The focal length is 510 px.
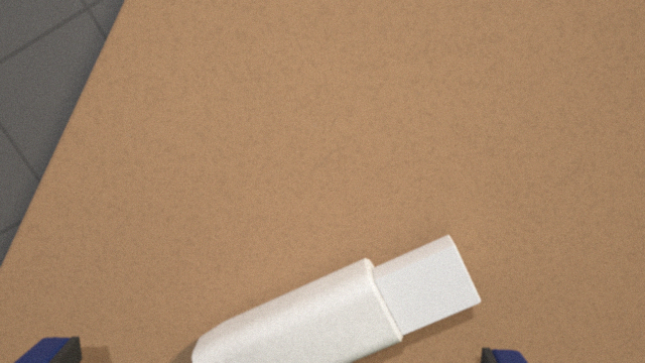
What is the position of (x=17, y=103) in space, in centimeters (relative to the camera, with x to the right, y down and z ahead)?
(-7.3, -1.9, 12.3)

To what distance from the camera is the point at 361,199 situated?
0.102 metres

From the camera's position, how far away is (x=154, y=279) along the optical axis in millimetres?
107

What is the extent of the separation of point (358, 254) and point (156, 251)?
41mm

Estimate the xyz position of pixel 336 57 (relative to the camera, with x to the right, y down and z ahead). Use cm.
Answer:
(0.3, -2.3, 9.5)

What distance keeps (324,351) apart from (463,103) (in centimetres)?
5.3

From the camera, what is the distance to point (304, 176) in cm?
10.1

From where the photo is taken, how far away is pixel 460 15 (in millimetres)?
92

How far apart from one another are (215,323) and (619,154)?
8.8 centimetres

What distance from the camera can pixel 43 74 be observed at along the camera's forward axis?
0.121 metres

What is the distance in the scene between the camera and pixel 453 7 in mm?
92

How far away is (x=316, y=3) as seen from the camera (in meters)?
0.092

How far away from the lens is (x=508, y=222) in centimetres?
10.2

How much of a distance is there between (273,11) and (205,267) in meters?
0.053
